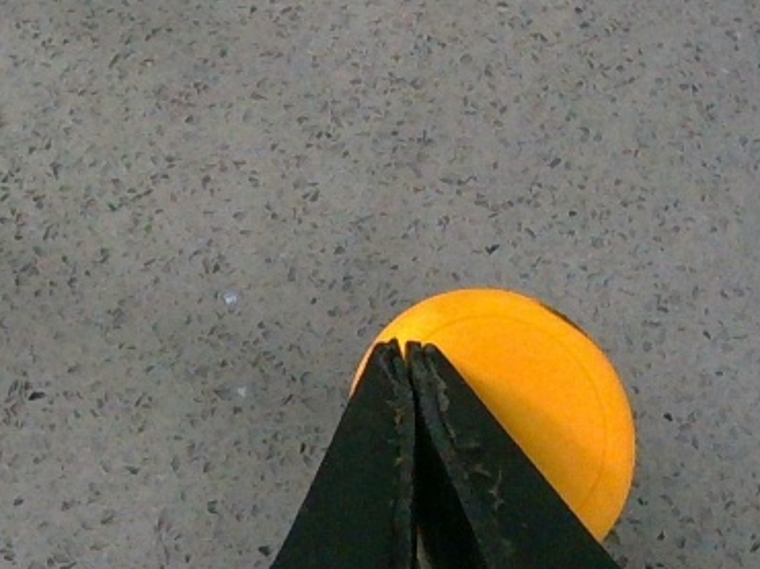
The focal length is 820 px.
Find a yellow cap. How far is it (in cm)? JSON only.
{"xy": [535, 403], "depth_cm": 10.6}
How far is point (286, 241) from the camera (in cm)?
19.9
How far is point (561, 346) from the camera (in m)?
0.11
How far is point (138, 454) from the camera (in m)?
0.17
